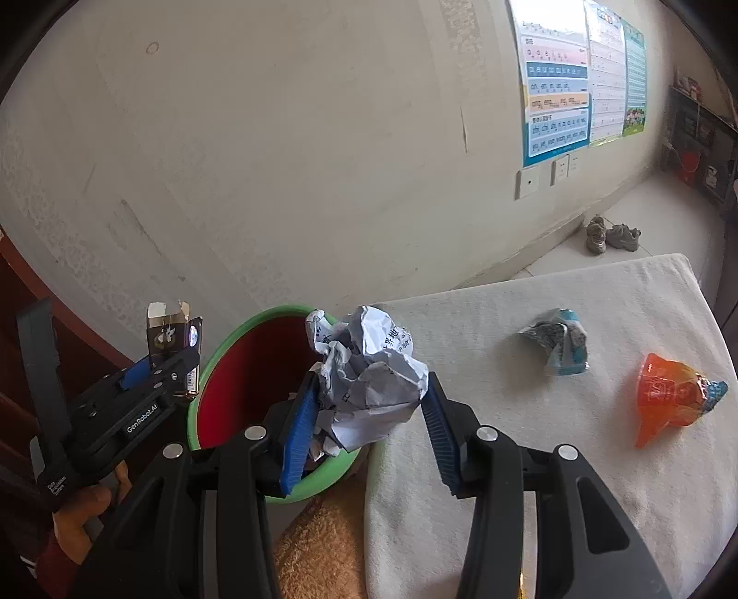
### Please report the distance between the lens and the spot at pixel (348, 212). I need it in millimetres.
484 mm from the camera.

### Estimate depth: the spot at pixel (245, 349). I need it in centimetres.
Close to 38.3 cm.

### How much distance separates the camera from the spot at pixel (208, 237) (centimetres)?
Maybe 39.6 cm.

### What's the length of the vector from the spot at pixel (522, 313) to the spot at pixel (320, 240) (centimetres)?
They're about 36.1 cm apart.

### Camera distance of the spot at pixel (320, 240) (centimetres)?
Somewhere near 50.0 cm.

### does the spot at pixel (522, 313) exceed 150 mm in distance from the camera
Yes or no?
Yes.

